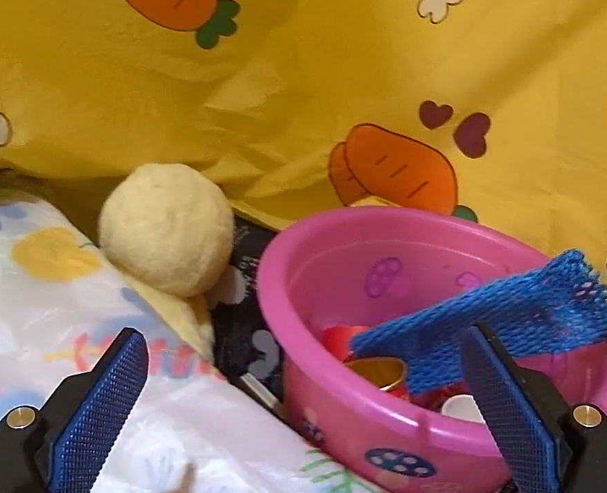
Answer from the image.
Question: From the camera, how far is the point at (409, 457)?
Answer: 7.1 inches.

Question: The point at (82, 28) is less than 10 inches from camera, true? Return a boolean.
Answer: False

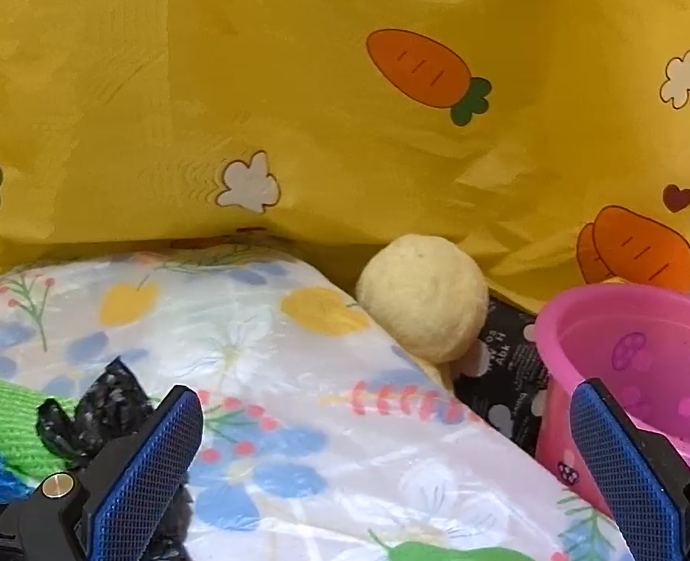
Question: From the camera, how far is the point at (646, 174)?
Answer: 16.2 inches.

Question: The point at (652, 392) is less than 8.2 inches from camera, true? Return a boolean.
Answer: False

